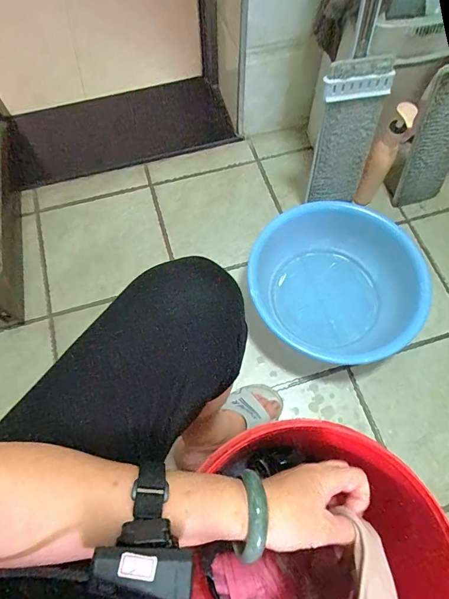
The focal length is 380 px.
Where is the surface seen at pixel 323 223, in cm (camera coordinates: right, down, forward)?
(23.0, -17.6, 87.2)

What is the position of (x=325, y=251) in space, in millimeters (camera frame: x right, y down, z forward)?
(245, -115, 912)

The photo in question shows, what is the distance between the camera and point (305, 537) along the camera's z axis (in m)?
0.305

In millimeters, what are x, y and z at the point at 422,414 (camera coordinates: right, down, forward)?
(405, 237, 769)

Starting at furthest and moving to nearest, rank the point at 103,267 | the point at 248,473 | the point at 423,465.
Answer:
the point at 103,267 → the point at 423,465 → the point at 248,473

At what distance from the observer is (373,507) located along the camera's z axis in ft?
1.358

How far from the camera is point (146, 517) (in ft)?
0.914

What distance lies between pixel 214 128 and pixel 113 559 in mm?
1033

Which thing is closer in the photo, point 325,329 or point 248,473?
point 248,473

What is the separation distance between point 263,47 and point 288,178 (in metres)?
0.310

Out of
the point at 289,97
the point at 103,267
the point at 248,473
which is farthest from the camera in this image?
the point at 289,97

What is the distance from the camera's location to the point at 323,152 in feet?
2.674

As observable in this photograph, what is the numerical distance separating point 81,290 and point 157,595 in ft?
2.329

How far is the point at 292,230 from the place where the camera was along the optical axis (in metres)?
0.887

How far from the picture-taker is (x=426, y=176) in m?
0.923

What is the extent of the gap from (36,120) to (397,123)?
3.114ft

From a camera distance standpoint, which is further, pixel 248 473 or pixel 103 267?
pixel 103 267

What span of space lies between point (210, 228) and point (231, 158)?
0.274 metres

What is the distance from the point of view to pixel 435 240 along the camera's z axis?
94.9 cm

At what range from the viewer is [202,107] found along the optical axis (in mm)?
1050

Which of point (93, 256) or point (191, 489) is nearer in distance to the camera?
point (191, 489)

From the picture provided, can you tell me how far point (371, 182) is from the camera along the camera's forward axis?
3.021ft

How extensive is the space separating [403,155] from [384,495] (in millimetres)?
748
